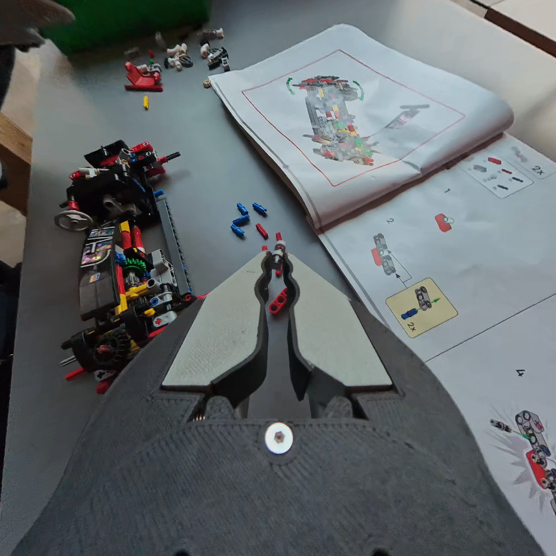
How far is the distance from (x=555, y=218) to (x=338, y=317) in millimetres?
205

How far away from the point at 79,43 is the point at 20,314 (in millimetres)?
446

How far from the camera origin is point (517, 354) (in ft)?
0.47

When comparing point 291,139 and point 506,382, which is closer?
point 506,382

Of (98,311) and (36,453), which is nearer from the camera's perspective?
(98,311)

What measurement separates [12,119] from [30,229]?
242.4 centimetres

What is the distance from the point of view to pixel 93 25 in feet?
1.16

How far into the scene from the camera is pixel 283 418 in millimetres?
147

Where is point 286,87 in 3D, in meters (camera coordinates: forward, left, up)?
(0.265, -0.010, 0.216)

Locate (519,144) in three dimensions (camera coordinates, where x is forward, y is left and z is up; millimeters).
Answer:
(198, -205, 113)

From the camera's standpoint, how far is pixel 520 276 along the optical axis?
0.16 meters

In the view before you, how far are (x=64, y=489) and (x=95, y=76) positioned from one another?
51.5 centimetres

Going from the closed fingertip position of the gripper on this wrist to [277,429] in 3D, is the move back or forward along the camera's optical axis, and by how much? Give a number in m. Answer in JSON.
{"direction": "back", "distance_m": 0.101}

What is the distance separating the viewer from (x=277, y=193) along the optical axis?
8.60 inches

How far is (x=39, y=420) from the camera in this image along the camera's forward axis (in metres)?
0.17

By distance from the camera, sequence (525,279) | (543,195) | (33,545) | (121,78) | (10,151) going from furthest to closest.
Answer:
1. (10,151)
2. (121,78)
3. (543,195)
4. (525,279)
5. (33,545)

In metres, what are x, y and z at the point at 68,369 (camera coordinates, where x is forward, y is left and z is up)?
(0.180, 0.162, -0.071)

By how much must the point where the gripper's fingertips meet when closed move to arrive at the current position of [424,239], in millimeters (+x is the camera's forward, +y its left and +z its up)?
(25, -112, 15)

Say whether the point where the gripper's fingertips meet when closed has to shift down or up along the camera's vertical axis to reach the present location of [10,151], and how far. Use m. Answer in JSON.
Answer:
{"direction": "up", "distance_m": 0.453}

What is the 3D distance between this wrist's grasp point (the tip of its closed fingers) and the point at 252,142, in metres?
0.15

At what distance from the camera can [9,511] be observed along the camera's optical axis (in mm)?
149

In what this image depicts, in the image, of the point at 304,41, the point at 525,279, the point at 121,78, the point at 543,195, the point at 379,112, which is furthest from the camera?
the point at 121,78

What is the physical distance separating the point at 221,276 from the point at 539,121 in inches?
12.08

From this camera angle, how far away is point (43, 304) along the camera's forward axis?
0.21 m

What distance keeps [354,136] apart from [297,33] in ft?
0.73

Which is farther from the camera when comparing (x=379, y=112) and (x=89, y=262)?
(x=379, y=112)

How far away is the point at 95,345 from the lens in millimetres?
142
